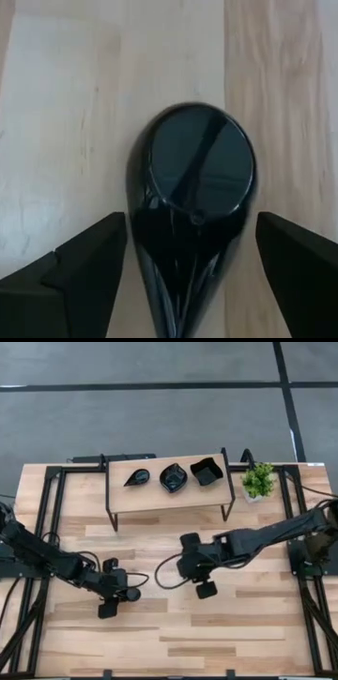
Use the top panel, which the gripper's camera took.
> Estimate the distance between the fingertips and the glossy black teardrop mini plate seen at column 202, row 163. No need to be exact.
0.02m
